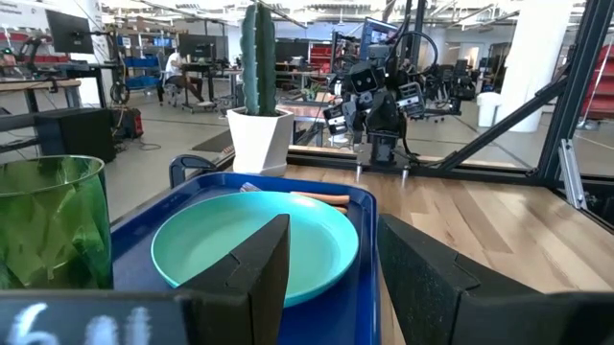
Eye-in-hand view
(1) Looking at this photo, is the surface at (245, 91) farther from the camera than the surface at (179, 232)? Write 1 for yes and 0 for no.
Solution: 1
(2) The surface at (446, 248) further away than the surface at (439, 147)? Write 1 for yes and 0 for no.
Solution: 0
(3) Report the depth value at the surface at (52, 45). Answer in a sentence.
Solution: The distance from the camera to the surface at (52, 45) is 3.28 m.
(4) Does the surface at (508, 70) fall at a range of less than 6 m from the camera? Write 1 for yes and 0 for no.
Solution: 1
